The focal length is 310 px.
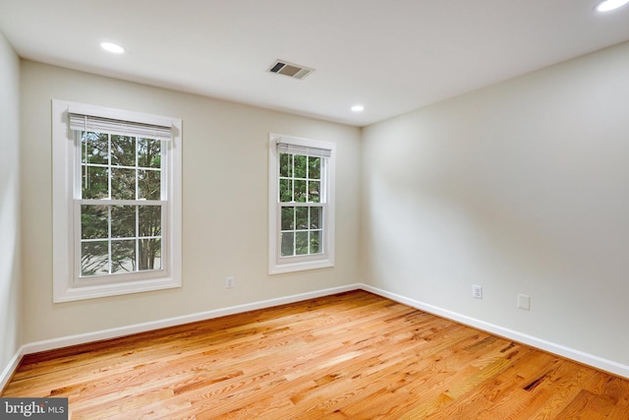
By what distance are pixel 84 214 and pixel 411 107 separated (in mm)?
3570

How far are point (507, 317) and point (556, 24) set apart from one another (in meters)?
2.39

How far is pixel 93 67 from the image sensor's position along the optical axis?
2.61m

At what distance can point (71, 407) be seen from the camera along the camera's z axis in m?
1.87

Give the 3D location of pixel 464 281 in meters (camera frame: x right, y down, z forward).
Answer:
(1.58, 0.75, 3.23)

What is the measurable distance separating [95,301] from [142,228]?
0.74 m

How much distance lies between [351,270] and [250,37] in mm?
3288

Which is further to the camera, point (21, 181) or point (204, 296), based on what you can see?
point (204, 296)

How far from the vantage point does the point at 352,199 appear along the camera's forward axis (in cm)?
448

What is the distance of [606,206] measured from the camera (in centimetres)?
229

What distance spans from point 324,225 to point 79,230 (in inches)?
107

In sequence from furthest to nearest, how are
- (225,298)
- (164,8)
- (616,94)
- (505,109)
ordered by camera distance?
1. (225,298)
2. (505,109)
3. (616,94)
4. (164,8)

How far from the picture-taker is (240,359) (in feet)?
8.11

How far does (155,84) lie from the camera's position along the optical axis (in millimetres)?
2953

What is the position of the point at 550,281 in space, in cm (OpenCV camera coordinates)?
(199, 60, 258)

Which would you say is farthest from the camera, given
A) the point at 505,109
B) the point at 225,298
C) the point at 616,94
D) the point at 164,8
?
the point at 225,298

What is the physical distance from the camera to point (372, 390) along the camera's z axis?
207 cm

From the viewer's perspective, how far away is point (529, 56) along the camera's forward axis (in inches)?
94.7

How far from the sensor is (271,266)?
3736 millimetres

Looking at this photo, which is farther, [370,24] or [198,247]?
[198,247]

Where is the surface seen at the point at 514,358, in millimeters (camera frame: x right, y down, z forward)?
(1618, 1201, 2482)

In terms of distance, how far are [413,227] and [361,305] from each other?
3.79ft

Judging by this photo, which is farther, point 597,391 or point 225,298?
point 225,298
